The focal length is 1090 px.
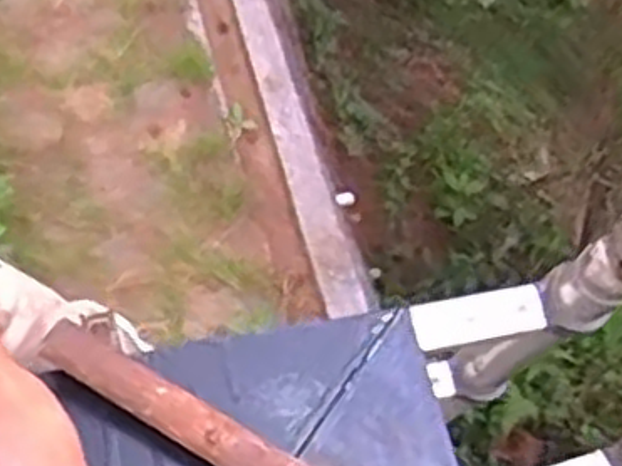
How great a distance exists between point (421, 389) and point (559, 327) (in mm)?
466

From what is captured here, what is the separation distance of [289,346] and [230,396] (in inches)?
1.50

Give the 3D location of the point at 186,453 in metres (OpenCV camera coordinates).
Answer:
(-0.054, 0.096, 0.466)

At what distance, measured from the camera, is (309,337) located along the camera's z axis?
50.9 centimetres

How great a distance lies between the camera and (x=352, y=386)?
1.624ft

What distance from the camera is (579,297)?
90.2 centimetres

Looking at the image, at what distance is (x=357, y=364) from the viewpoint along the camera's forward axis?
0.502 metres

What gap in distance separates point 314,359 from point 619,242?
396 mm

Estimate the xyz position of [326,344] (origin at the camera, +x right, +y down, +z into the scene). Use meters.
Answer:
(0.007, 0.052, 0.506)

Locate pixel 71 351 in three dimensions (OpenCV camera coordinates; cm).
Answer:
(-10.4, 5.2, 46.9)

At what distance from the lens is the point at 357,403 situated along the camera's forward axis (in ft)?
1.611

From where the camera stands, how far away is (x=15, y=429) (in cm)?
44.0

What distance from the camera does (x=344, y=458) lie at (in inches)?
18.75

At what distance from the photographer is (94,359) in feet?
1.531

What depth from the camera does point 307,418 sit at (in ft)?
1.589
